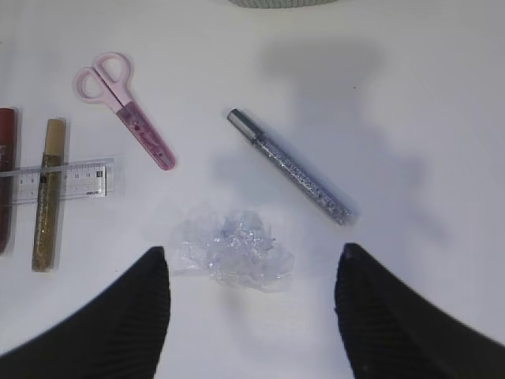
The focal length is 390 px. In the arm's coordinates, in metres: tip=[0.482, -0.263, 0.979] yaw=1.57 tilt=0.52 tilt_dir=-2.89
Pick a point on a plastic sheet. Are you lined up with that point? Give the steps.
Plastic sheet: at (233, 250)
Going straight down, the gripper lands at: (279, 224)
Offset right in the image ≈ -0.038 m
Offset up in the image ≈ -0.021 m
Image right, in the arm's axes = (cos(yaw), sin(yaw)) = (cos(1.57), sin(1.57)) = (0.001, 1.000)
Image up, in the arm's axes = (-sin(yaw), cos(yaw)) = (-1.000, 0.001)
Move = offset right · image right + offset up · image up = -0.038 · (0.001, 1.000) + (-0.021) · (-1.000, 0.001) = (0.021, -0.038) m
Target = tip + move = (0.482, -0.263) + (0.021, -0.038) = (0.503, -0.301) m
Length of the move = √(0.021² + (-0.038)²) = 0.043 m
Lined up (within 0.02 m)? 0.043 ≥ 0.02, so no
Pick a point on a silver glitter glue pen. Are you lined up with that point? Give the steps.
Silver glitter glue pen: at (291, 166)
Going straight down, the gripper lands at: (279, 224)
Offset right in the image ≈ 0.011 m
Offset up in the image ≈ 0.046 m
Image right, in the arm's axes = (cos(yaw), sin(yaw)) = (cos(1.57), sin(1.57)) = (0.001, 1.000)
Image up, in the arm's axes = (-sin(yaw), cos(yaw)) = (-1.000, 0.001)
Move = offset right · image right + offset up · image up = 0.011 · (0.001, 1.000) + 0.046 · (-1.000, 0.001) = (-0.046, 0.011) m
Target = tip + move = (0.482, -0.263) + (-0.046, 0.011) = (0.436, -0.252) m
Length of the move = √((-0.046)² + 0.011²) = 0.047 m
Lined up (within 0.02 m)? 0.047 ≥ 0.02, so no
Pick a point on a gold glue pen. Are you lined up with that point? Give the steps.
Gold glue pen: at (47, 194)
Going straight down, the gripper lands at: (279, 224)
Offset right in the image ≈ -0.195 m
Offset up in the image ≈ 0.027 m
Image right, in the arm's axes = (cos(yaw), sin(yaw)) = (cos(1.57), sin(1.57)) = (0.001, 1.000)
Image up, in the arm's axes = (-sin(yaw), cos(yaw)) = (-1.000, 0.001)
Move = offset right · image right + offset up · image up = -0.195 · (0.001, 1.000) + 0.027 · (-1.000, 0.001) = (-0.027, -0.195) m
Target = tip + move = (0.482, -0.263) + (-0.027, -0.195) = (0.455, -0.458) m
Length of the move = √((-0.027)² + (-0.195)²) = 0.197 m
Lined up (within 0.02 m)? 0.197 ≥ 0.02, so no
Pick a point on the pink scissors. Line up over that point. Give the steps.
Pink scissors: at (125, 108)
Going straight down, the gripper lands at: (279, 224)
Offset right in the image ≈ -0.133 m
Offset up in the image ≈ 0.101 m
Image right, in the arm's axes = (cos(yaw), sin(yaw)) = (cos(1.57), sin(1.57)) = (0.001, 1.000)
Image up, in the arm's axes = (-sin(yaw), cos(yaw)) = (-1.000, 0.001)
Move = offset right · image right + offset up · image up = -0.133 · (0.001, 1.000) + 0.101 · (-1.000, 0.001) = (-0.101, -0.133) m
Target = tip + move = (0.482, -0.263) + (-0.101, -0.133) = (0.381, -0.396) m
Length of the move = √((-0.101)² + (-0.133)²) = 0.167 m
Lined up before the move (within 0.02 m)? 0.167 ≥ 0.02, so no
